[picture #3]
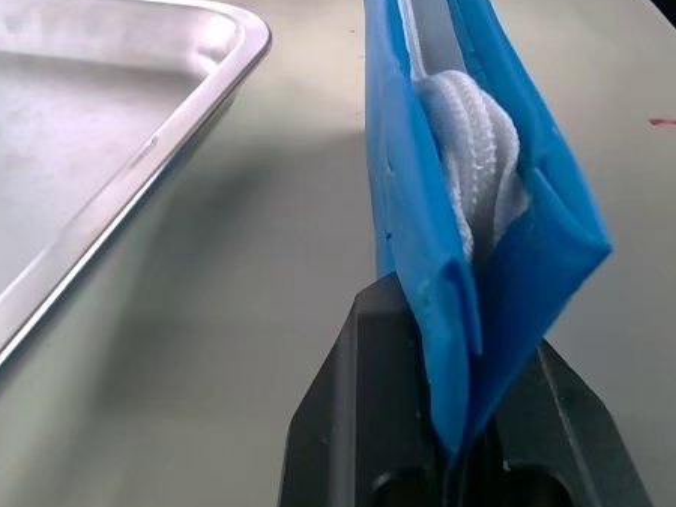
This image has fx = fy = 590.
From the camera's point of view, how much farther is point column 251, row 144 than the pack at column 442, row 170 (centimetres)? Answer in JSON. {"estimate_cm": 14.1}
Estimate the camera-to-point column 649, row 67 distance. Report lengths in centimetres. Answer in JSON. {"estimate_cm": 27.1}
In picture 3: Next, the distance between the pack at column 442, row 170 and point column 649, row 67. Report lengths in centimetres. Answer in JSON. {"estimate_cm": 25.4}
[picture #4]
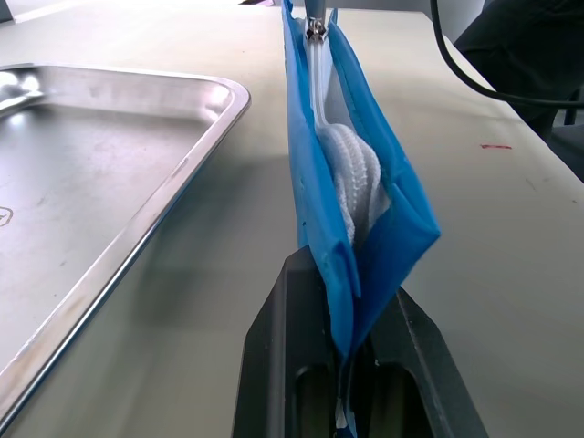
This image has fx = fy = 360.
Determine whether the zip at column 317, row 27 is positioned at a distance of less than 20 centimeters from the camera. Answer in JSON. {"estimate": true}
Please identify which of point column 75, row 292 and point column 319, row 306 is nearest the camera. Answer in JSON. {"estimate": "point column 319, row 306"}
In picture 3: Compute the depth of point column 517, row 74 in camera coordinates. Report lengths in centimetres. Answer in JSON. {"estimate_cm": 8.2}
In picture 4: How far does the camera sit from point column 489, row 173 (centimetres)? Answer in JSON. {"estimate_cm": 21.0}
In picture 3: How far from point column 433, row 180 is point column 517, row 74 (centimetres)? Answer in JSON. {"estimate_cm": 2.6}
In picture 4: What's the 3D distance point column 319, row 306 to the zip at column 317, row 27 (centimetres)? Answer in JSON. {"estimate_cm": 9.3}
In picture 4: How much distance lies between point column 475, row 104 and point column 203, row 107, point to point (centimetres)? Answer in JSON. {"estimate_cm": 21.9}
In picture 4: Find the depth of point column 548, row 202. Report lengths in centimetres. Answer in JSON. {"estimate_cm": 18.8}
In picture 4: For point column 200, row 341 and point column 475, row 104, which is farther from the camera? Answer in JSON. {"estimate": "point column 475, row 104"}
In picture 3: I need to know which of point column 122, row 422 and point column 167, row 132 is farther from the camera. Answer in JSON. {"estimate": "point column 167, row 132"}
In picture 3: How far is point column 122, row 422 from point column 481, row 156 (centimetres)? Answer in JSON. {"estimate_cm": 9.6}
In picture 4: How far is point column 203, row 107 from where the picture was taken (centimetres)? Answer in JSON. {"estimate_cm": 26.2}
